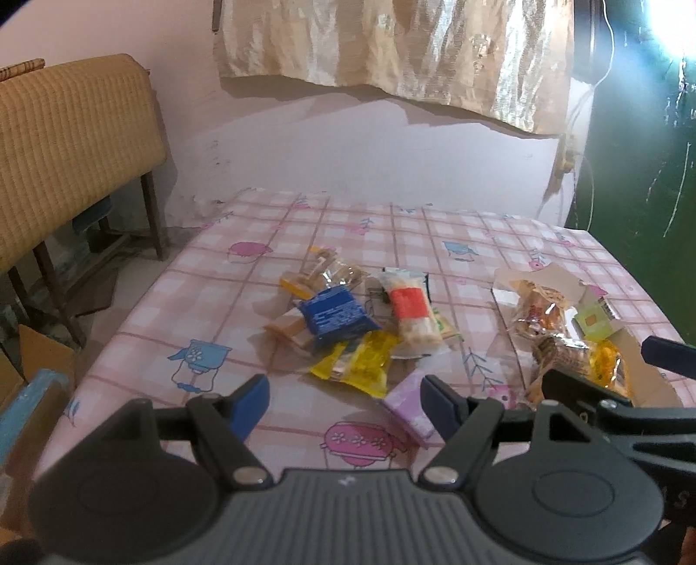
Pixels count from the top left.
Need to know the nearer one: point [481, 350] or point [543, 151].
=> point [481, 350]
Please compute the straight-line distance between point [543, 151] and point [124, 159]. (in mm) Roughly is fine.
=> 1409mm
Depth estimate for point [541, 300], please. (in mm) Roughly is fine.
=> 328mm
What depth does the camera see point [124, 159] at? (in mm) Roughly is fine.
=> 696mm
